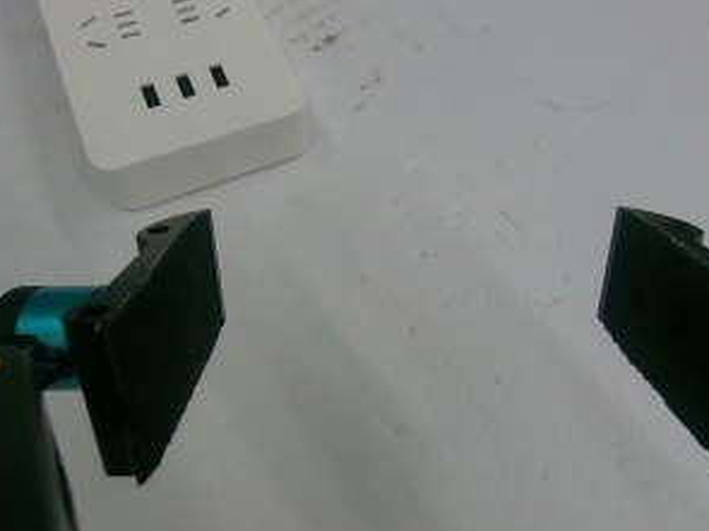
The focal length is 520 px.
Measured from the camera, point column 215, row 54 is 0.219 metres away.
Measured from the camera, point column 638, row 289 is 0.097 metres away.
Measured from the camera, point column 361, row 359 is 0.200 metres away.
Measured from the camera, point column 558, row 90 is 0.263 metres away.
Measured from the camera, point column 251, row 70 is 0.216 metres away.
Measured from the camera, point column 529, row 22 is 0.282 metres away.
